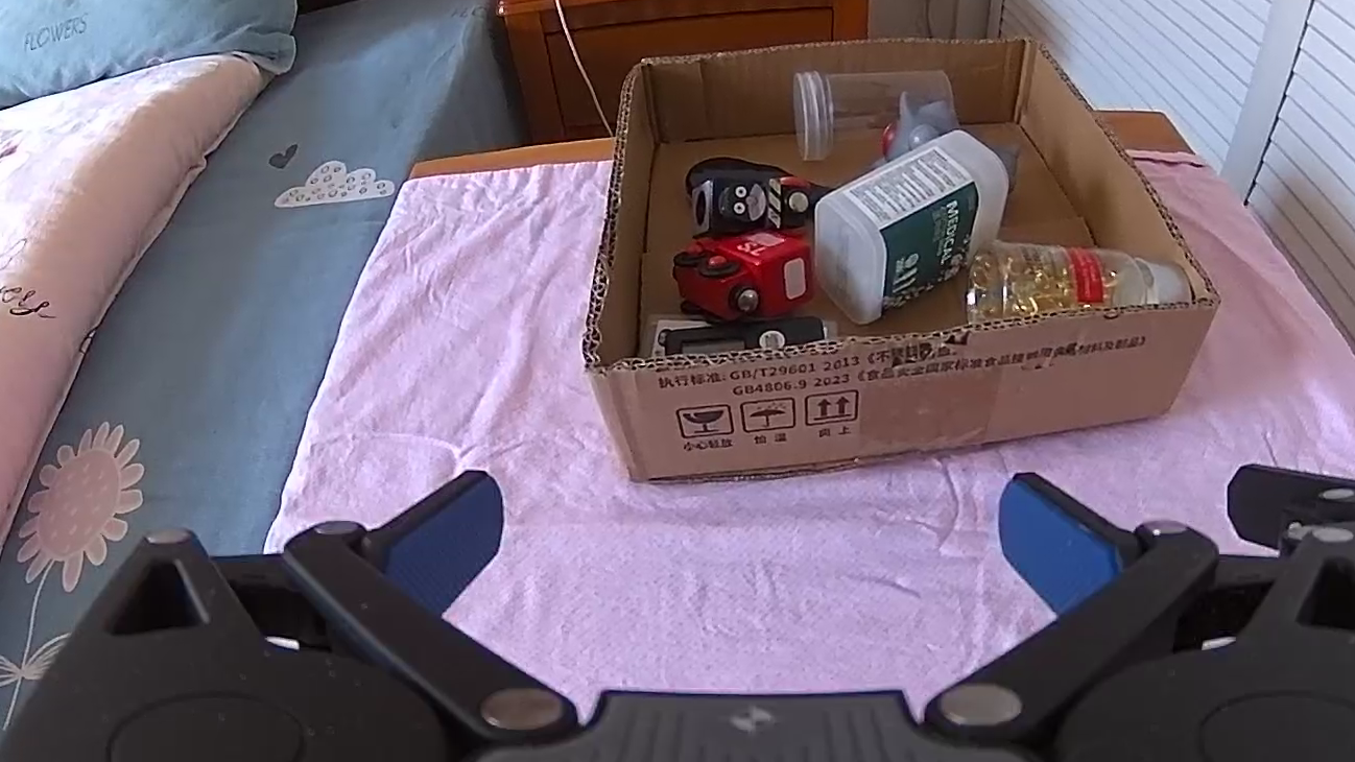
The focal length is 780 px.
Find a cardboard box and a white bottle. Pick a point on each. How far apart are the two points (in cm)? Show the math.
Cardboard box: pixel (902, 383), depth ≈ 28.6 cm
White bottle: pixel (902, 228), depth ≈ 32.0 cm
Offset in the image plane ≈ 6.1 cm
Depth offset = 32.0 − 28.6 = 3.4 cm
Total distance = √(offset in the image plane² + depth offset²) = √(6.1² + 3.4²) = 7.0 cm
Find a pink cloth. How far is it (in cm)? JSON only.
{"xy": [873, 576], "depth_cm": 28.7}
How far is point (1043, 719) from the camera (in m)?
0.057
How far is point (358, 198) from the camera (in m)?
0.642
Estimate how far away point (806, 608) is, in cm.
27.9
